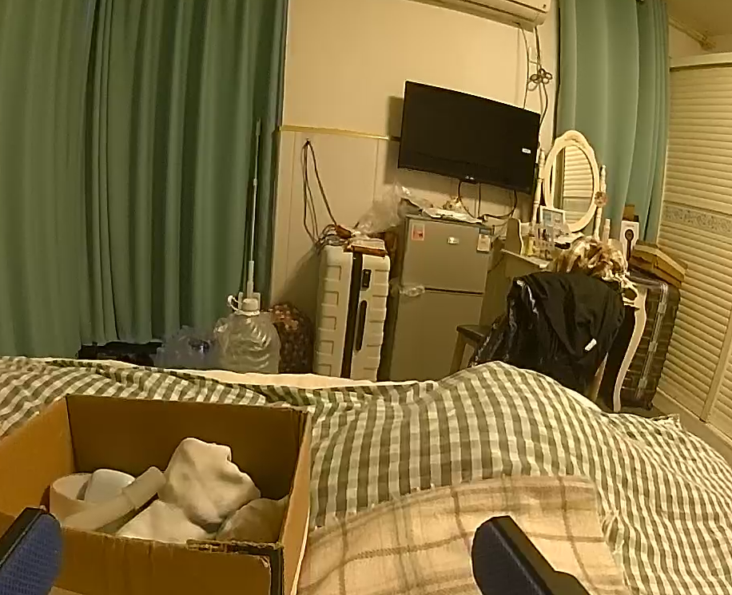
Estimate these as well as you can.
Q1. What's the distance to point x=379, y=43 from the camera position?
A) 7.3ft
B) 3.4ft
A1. A

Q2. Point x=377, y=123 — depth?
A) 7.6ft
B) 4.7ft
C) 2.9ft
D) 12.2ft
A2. A

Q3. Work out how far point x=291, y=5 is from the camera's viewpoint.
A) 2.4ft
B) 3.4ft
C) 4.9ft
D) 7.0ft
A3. D

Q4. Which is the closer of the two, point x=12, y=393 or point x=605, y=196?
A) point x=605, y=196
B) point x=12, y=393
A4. B

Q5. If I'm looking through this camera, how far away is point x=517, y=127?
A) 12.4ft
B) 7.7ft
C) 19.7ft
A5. B

